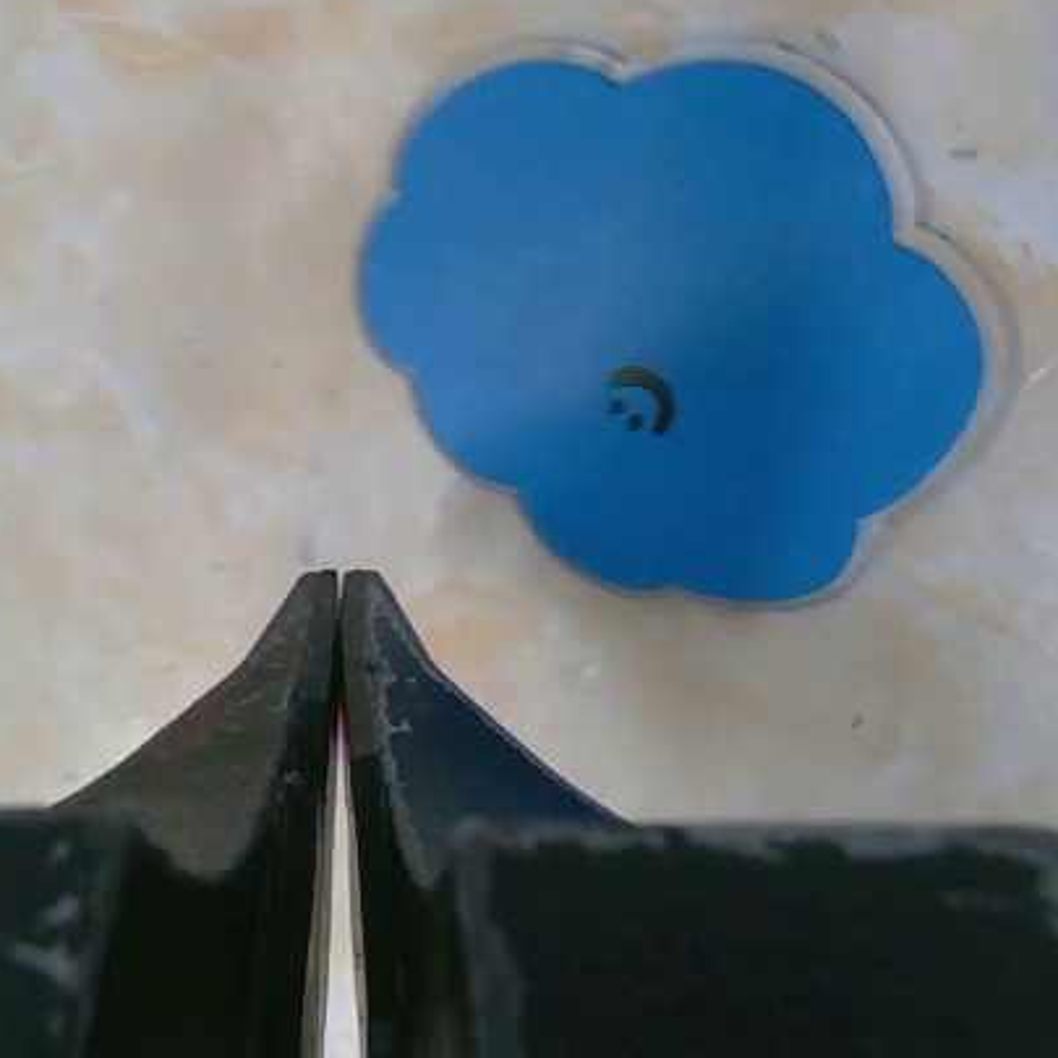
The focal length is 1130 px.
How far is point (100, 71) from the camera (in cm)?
19.0
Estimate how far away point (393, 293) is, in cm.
17.3
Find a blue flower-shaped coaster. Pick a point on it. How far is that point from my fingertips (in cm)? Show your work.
Where the fingertips would meet: pixel (341, 595), depth: about 14.9 cm
Blue flower-shaped coaster: pixel (690, 333), depth: about 15.5 cm
Ahead = object depth - fingertip depth = 15.5 - 14.9 = 0.6 cm
Right of the fingertips: about 4.8 cm
Down from the fingertips: about -3.5 cm
Straight-line distance = sqrt(ahead^2 + right^2 + down^2) = sqrt(0.6^2 + 4.8^2 + (-3.5)^2) = 6.0 cm
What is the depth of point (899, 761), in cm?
15.5
